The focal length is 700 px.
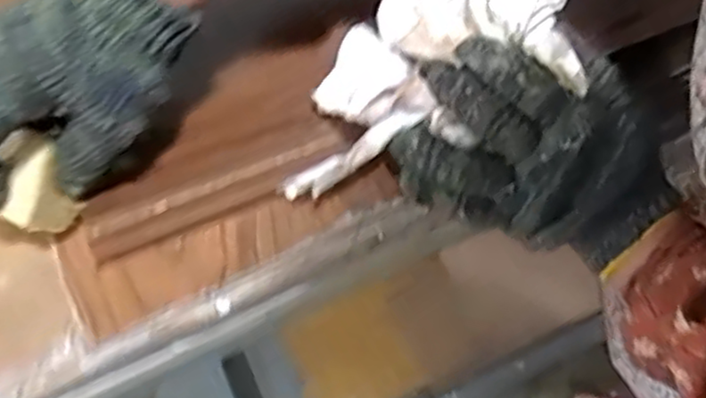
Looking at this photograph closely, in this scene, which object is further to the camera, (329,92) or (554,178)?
(329,92)

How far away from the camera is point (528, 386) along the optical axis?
1.168 meters

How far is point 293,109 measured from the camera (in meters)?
0.396

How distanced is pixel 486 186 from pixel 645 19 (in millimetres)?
135

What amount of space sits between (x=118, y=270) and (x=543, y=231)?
23.1 centimetres

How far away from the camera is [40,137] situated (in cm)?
35.6

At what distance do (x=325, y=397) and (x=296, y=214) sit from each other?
2.708 feet

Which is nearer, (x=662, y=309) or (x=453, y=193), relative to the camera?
(x=662, y=309)

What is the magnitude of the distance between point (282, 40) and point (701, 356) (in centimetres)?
33.7

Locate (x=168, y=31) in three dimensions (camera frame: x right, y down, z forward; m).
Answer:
(-0.084, -0.076, 0.331)

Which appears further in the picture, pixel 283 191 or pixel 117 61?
pixel 283 191

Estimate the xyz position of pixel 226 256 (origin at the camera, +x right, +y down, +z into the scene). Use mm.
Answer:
(-68, 32, 382)

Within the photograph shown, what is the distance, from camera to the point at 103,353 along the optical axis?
373mm

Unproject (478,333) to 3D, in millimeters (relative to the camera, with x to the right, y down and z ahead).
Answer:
(217, 231, 1182)

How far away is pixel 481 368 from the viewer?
1.171 metres

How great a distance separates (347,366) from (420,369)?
0.125m

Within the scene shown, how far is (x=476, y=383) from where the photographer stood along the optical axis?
1.159 meters

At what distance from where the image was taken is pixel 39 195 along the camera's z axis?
1.196 feet

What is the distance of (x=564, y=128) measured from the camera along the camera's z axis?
1.136 feet

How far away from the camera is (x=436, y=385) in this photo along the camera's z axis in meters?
1.165

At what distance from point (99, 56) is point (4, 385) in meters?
0.178
